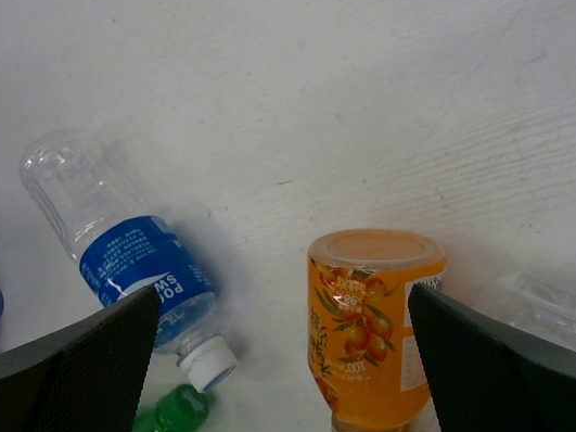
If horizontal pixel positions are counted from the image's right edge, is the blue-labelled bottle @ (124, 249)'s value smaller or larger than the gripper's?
larger

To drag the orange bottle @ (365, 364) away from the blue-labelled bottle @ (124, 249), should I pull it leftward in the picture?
no

